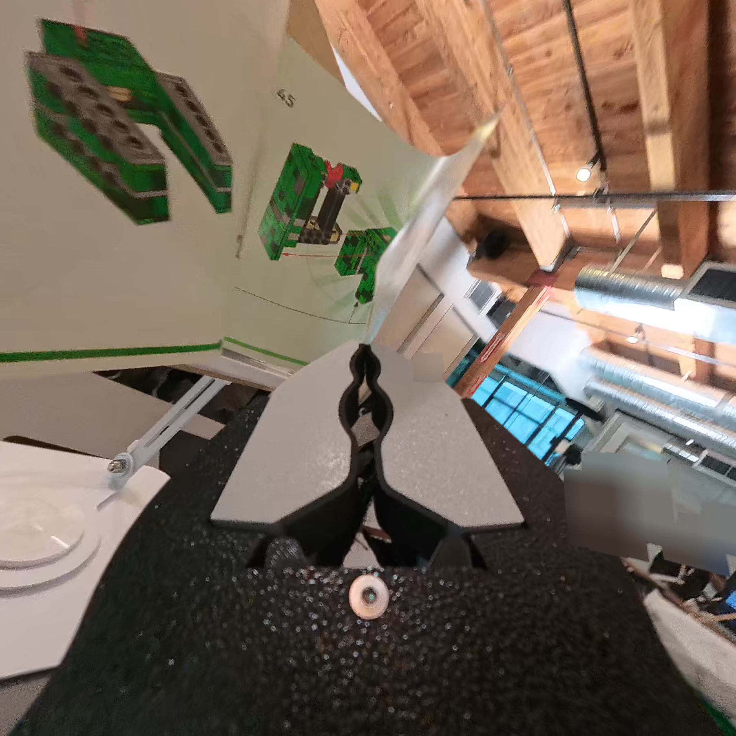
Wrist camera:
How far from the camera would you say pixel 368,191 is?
About 24.7 centimetres.
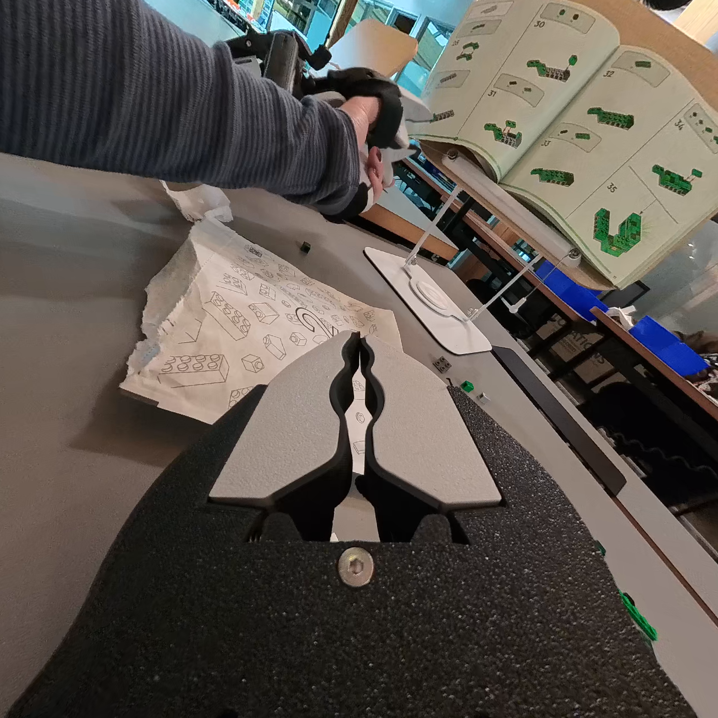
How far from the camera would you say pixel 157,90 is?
About 15.5 centimetres.
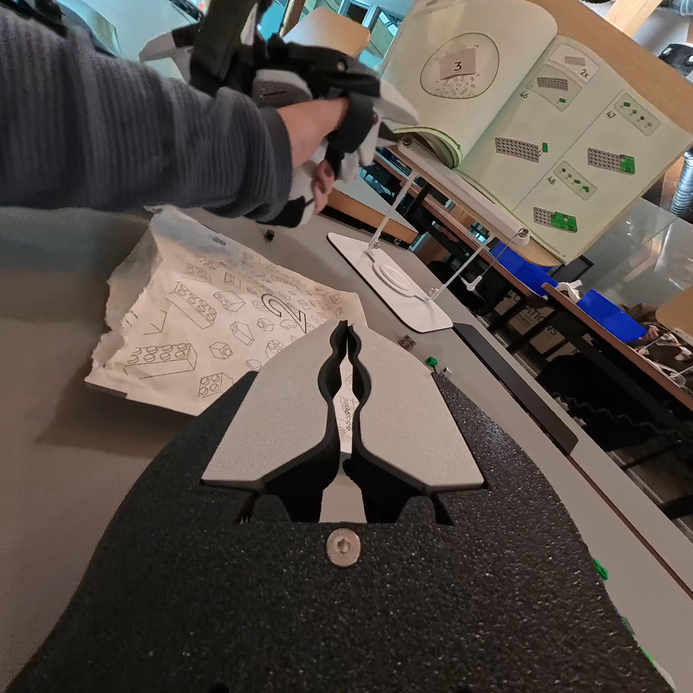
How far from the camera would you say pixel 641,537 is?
About 34.4 centimetres.
